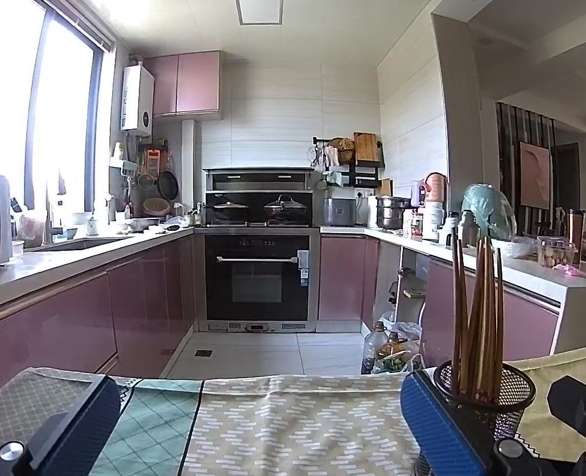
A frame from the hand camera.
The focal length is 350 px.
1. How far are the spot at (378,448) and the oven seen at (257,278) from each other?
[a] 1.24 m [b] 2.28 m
b
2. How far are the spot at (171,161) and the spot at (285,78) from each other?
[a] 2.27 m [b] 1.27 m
b
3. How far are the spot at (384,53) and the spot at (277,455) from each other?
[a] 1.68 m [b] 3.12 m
b
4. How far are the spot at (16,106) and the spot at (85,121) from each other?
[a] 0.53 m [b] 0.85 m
b
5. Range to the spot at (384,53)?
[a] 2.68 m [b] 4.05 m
a
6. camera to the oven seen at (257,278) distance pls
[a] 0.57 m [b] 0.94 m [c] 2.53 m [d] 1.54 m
c
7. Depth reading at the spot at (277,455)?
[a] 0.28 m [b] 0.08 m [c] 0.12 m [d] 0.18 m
a
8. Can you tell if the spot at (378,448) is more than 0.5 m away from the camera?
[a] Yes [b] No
b
